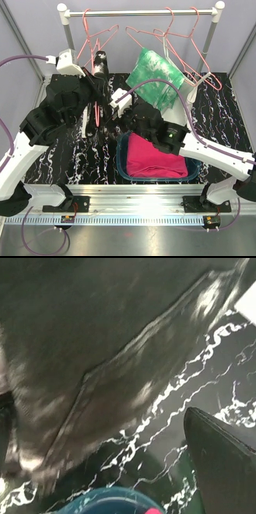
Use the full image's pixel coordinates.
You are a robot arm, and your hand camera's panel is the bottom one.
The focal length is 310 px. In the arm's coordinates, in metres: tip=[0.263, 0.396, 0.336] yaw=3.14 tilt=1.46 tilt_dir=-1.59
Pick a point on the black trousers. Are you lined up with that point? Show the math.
Black trousers: pixel (105, 318)
Where the gripper would land if lowered straight down: (72, 506)
Offset right in the picture ≈ -0.003 m
Offset up in the picture ≈ 0.015 m
Picture right, in the arm's axes = (cos(yaw), sin(yaw)) = (cos(3.14), sin(3.14)) = (-1.000, 0.002)
Picture up, in the arm's axes = (-sin(yaw), cos(yaw)) = (-0.002, -1.000)
Move = offset right · picture right + offset up · picture up = -0.003 · (-1.000, 0.002) + 0.015 · (-0.002, -1.000) = (0.003, -0.015) m
Goal = tip + move = (0.263, 0.396) + (0.003, -0.015) = (0.266, 0.381) m
Distance to move = √(0.003² + (-0.015)²) = 0.015 m
Lined up (within 0.02 m)? 0.015 < 0.02, so yes
